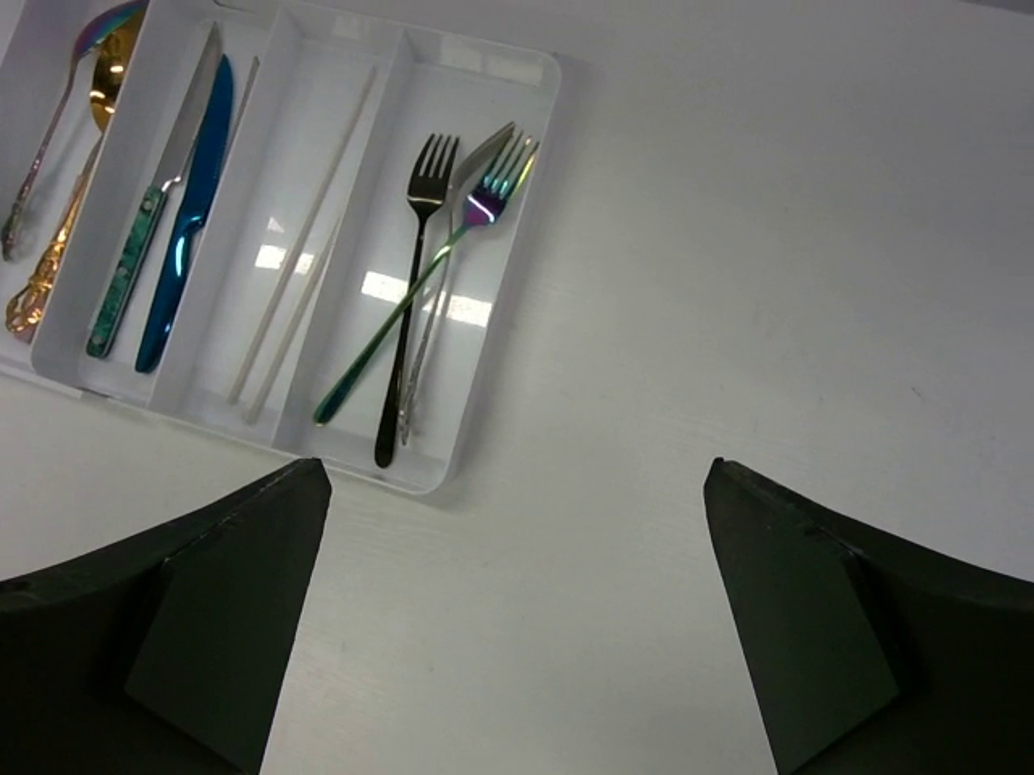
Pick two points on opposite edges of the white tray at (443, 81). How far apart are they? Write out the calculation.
Real size ≈ 26.0 cm
Edge pixels: (99, 160), (503, 281)
Size in pixels = √((503 − 99)² + (281 − 160)²) = 422 px
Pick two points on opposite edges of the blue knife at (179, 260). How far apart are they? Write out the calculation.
Real size ≈ 20.4 cm
Edge pixels: (149, 372), (232, 71)
Size in pixels = √((232 − 149)² + (372 − 71)²) = 312 px
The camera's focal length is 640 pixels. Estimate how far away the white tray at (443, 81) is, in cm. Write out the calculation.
Depth = focal length × real size ÷ size in pixels = 640 × 26.0 ÷ 422 = 39.4 cm
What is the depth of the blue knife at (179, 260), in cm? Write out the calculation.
Depth = focal length × real size ÷ size in pixels = 640 × 20.4 ÷ 312 = 41.8 cm
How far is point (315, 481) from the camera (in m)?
0.14
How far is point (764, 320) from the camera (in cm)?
37.1
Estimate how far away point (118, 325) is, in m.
0.41
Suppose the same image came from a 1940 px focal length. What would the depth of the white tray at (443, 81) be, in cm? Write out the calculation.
Depth = focal length × real size ÷ size in pixels = 1940 × 26.0 ÷ 422 = 119.5 cm
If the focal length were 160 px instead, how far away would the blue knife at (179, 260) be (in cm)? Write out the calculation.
Depth = focal length × real size ÷ size in pixels = 160 × 20.4 ÷ 312 = 10.5 cm
